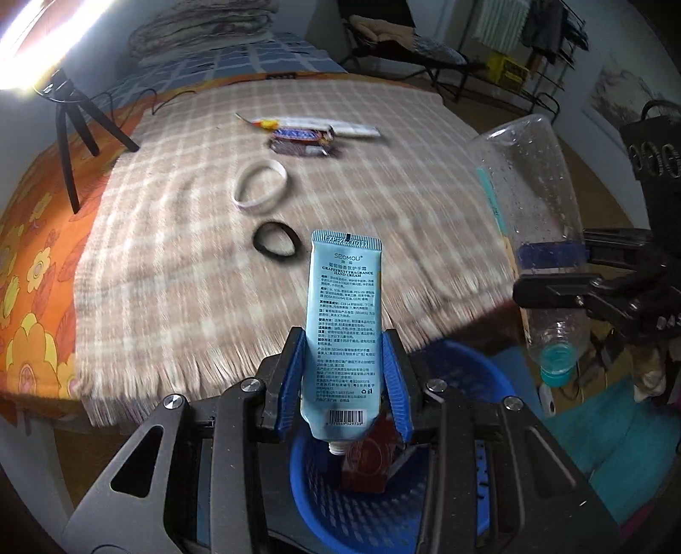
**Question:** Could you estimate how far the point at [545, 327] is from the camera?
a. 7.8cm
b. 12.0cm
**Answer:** b.

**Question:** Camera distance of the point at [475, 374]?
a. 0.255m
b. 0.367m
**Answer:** a.

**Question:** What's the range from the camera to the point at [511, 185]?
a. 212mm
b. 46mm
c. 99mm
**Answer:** c.

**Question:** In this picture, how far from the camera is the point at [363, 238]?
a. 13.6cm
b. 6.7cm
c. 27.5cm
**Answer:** a.

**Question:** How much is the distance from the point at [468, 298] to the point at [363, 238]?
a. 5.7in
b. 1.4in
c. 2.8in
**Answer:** a.

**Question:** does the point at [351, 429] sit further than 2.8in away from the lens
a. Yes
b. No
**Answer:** a.

